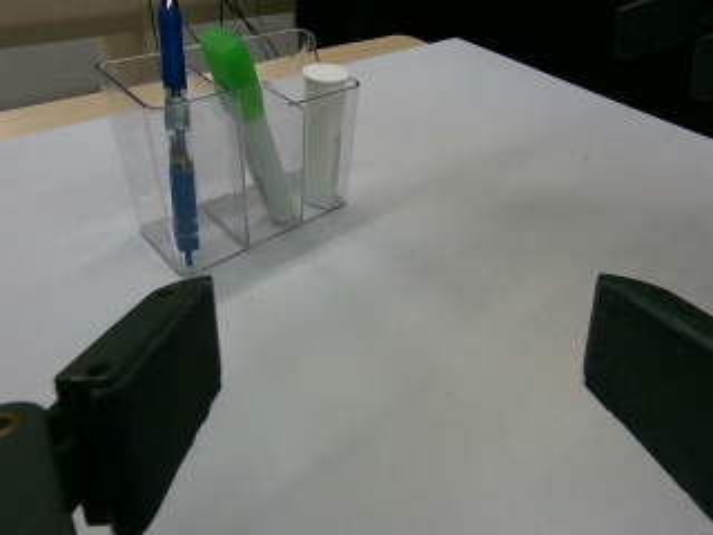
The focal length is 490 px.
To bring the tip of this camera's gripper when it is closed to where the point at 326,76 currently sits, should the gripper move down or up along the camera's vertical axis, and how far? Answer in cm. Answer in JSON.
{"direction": "up", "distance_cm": 11.9}

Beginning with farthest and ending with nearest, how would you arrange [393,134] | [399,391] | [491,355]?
[393,134] > [491,355] > [399,391]

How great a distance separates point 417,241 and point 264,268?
0.102 meters

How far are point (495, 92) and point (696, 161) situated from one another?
0.206 meters

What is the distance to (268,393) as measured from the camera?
0.226m

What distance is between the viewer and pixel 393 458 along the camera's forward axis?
208 mm

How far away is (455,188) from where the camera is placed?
372 mm

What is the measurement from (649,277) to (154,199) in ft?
1.010

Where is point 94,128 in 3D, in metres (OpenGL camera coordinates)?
(-0.210, 0.112, -0.391)

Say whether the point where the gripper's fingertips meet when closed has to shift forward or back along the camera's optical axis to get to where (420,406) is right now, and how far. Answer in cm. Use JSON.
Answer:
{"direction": "forward", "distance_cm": 11.5}

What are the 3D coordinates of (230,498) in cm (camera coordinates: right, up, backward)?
(-4.9, -9.0, -19.0)

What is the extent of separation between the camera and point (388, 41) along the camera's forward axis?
679mm

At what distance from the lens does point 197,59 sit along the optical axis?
0.875ft

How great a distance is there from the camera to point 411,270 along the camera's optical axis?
29.8 cm

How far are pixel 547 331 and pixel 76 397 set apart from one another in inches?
9.96

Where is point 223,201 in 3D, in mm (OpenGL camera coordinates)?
(-71, 35, -261)

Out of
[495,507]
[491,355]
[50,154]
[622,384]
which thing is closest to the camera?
[622,384]

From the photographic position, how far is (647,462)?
0.216 metres

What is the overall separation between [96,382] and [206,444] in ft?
0.517

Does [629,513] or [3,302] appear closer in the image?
[629,513]

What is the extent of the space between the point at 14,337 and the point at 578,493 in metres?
0.270

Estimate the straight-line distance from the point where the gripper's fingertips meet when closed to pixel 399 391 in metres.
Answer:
0.131

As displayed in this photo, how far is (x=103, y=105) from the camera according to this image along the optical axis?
1.520 feet

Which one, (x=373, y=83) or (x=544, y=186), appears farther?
(x=373, y=83)

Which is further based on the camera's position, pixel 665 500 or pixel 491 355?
pixel 491 355

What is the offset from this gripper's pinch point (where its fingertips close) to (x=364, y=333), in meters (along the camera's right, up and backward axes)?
(-0.007, -0.027, -0.145)

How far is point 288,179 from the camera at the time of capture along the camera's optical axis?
0.285 meters
